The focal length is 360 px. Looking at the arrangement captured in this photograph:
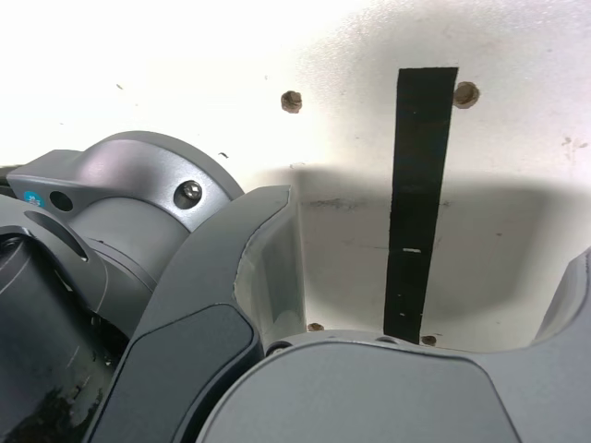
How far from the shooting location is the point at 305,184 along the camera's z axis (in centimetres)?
16.3

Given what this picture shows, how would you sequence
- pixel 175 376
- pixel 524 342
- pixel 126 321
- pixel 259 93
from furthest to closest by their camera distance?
pixel 524 342
pixel 259 93
pixel 126 321
pixel 175 376

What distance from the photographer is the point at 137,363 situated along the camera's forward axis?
0.066m

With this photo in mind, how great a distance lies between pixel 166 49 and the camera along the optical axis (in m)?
0.143

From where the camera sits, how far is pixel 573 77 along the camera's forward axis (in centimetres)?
11.7

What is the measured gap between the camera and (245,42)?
13.5 cm

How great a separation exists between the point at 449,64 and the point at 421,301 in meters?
0.116

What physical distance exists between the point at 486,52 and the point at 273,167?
0.297 ft

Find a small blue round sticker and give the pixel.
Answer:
(33,198)

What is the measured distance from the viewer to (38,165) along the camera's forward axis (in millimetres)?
172

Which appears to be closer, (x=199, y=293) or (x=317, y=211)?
(x=199, y=293)

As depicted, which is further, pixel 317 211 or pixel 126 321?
pixel 317 211

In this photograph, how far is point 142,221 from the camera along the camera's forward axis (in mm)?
151

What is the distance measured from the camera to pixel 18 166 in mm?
198

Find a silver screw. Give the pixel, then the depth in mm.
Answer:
[189, 193], 163 mm

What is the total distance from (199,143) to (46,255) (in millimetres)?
83

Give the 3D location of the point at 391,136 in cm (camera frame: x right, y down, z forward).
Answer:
(3.9, -3.4, 14.2)

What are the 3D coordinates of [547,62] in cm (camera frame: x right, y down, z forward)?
(8.3, -5.2, 11.6)

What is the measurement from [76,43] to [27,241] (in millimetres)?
100
